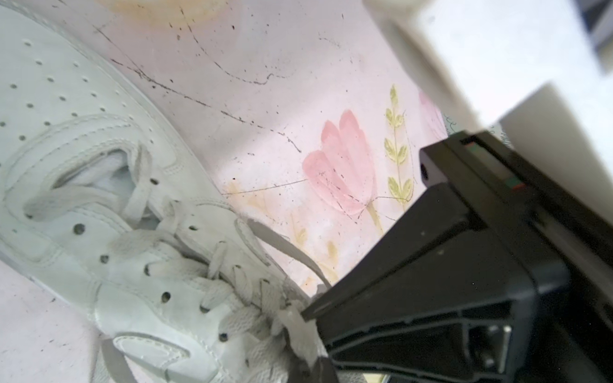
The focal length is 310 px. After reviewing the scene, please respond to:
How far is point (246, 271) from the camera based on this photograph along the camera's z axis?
0.449 feet

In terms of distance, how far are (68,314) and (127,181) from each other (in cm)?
9.2

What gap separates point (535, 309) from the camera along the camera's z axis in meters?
0.083

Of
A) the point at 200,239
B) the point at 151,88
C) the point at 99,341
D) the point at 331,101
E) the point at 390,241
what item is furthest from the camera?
the point at 331,101

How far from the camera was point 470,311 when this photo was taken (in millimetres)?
90

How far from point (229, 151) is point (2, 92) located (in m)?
0.135

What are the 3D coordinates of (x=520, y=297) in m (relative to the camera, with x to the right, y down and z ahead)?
(0.056, 0.026, 0.080)

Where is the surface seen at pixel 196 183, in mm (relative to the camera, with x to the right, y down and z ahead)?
(-58, -4, 165)

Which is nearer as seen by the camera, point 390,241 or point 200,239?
point 390,241

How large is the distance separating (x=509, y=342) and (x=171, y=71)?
229 mm

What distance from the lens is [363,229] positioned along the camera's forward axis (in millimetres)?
340

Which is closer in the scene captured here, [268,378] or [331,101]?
[268,378]

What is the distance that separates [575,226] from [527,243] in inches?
0.61

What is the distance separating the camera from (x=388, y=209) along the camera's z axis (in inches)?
14.77

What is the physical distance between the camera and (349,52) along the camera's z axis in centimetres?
34.6

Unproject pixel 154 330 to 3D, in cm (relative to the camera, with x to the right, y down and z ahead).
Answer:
(-6.0, 5.1, 12.2)

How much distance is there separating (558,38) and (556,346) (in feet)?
0.275

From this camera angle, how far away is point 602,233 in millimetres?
82

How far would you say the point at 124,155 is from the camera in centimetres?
13.3

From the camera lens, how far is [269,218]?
0.258 meters

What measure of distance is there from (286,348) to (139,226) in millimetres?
75

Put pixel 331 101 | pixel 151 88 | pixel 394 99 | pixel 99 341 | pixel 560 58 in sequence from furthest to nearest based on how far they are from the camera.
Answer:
pixel 394 99 > pixel 331 101 > pixel 151 88 > pixel 99 341 > pixel 560 58
